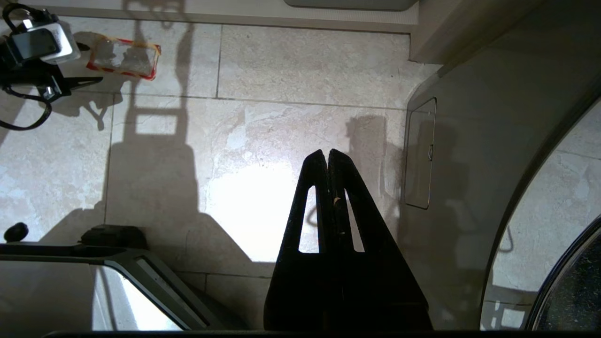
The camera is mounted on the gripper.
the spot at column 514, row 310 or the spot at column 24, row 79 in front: The spot at column 514, row 310
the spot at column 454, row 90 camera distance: 362mm
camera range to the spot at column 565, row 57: 202mm
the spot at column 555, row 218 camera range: 195mm
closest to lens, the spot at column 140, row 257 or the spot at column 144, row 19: The spot at column 140, row 257
